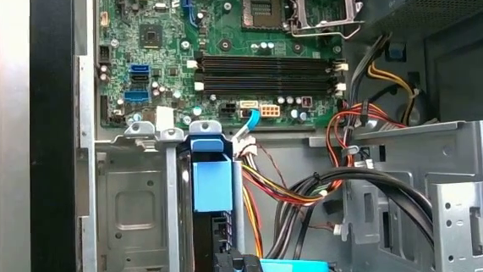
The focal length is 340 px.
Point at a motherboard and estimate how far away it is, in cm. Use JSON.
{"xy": [201, 40], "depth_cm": 33.5}
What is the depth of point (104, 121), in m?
0.31
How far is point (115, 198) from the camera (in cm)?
32.8
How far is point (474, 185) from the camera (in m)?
0.20
